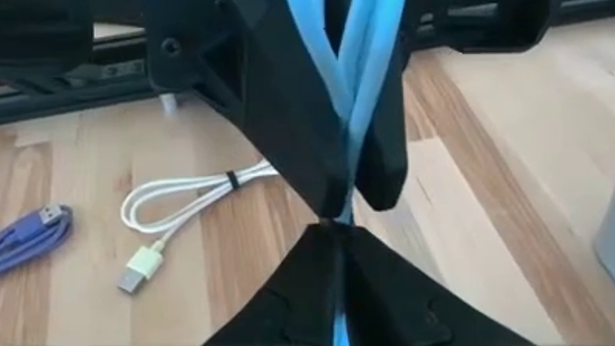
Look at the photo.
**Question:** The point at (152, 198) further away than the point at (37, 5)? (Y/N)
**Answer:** Y

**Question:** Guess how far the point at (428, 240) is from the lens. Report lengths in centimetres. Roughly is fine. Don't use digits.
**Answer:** thirty-one centimetres

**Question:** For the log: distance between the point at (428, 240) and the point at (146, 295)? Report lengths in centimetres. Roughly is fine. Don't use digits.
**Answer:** seventeen centimetres

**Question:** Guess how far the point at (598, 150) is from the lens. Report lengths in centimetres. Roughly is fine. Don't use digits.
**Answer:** thirty-five centimetres

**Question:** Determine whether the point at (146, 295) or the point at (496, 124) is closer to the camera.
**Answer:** the point at (146, 295)

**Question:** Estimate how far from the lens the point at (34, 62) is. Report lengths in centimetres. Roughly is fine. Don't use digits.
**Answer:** thirteen centimetres

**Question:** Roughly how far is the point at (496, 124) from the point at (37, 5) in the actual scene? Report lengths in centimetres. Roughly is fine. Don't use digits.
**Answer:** thirty-two centimetres

